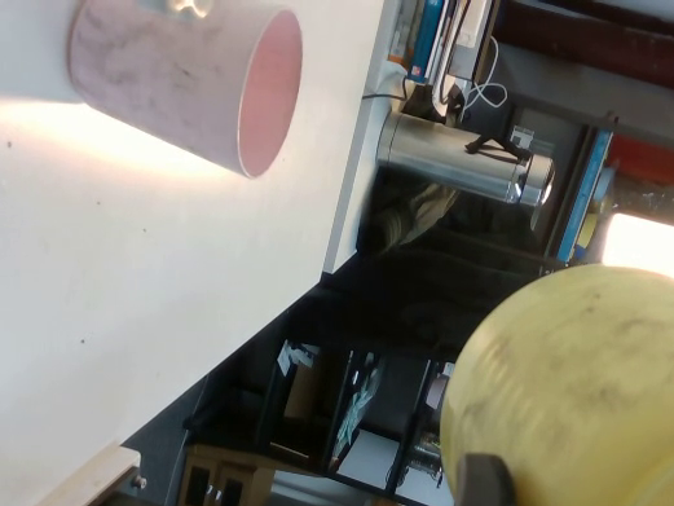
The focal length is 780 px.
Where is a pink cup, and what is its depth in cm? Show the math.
Location: (193, 70)
Edges: (66, 49), (297, 98)
Apparent size = √((297 − 66)² + (98 − 49)²) = 236 px
True size ≈ 10.1 cm
Distance from the camera = focal length × true size ÷ apparent size = 780 × 10.1 ÷ 236 = 33.4 cm
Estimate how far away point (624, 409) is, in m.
0.104
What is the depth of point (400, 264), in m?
1.511
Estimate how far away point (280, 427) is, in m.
2.325
